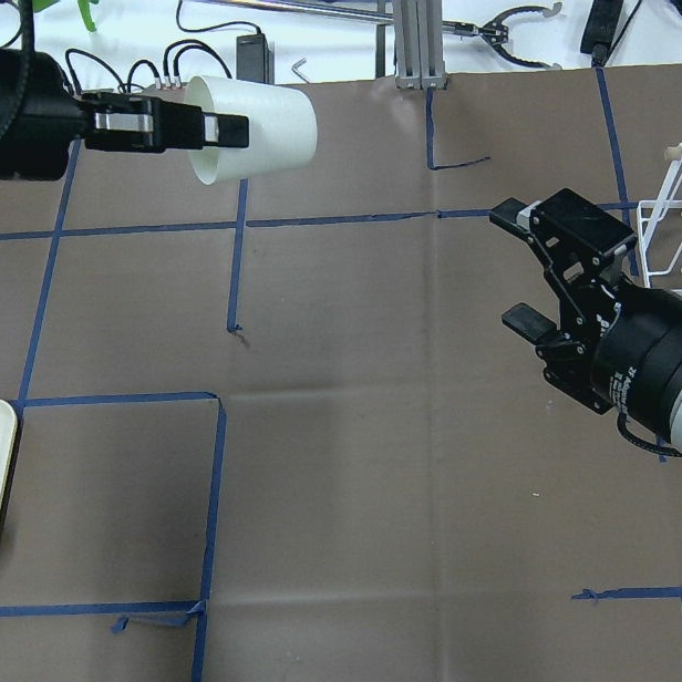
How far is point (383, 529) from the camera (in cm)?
81.7
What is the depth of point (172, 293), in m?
0.955
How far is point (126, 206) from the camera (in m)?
1.015
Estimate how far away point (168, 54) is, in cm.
118.2
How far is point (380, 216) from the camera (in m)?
0.985
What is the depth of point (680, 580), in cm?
78.2
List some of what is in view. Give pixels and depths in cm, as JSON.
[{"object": "aluminium frame post", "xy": [419, 60], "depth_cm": 102.6}]
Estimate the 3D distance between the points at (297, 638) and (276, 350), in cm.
33.1
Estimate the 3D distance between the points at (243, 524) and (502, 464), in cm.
28.7
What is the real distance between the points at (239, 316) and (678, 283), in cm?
52.7
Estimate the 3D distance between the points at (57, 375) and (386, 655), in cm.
50.9
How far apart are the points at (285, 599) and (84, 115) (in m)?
0.511
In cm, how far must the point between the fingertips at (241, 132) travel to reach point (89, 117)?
12.2
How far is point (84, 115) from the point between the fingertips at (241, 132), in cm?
12.5
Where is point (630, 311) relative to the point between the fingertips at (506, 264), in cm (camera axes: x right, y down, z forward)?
5.8, 4.5, -10.5
